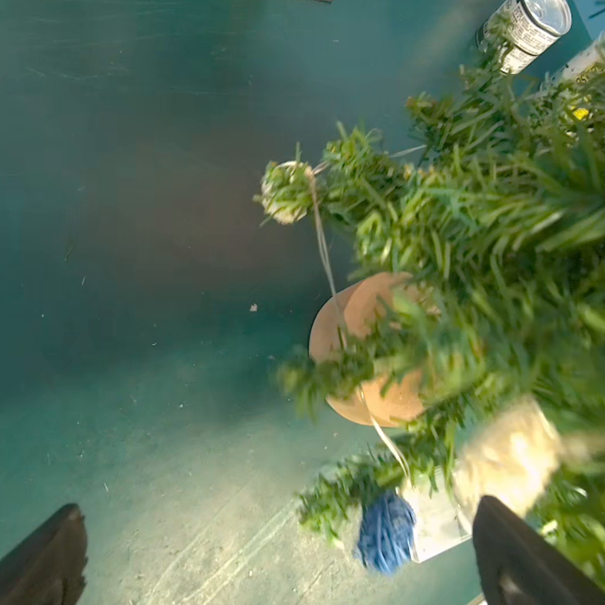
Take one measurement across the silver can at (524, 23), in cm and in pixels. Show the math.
Real span ≈ 6.8 cm
Opposite edges: (504, 2), (548, 47)
Span in the image = √((548 - 504)² + (47 - 2)²) = 63 px
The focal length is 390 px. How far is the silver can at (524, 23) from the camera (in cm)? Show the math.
Distance = focal length · real span / span in the image = 390 · 6.8 / 63 = 42.1 cm
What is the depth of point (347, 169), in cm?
17.5
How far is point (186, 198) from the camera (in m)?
0.297
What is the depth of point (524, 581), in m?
0.071
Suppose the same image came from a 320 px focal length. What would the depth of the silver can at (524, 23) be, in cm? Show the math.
Distance = focal length · real span / span in the image = 320 · 6.8 / 63 = 34.5 cm
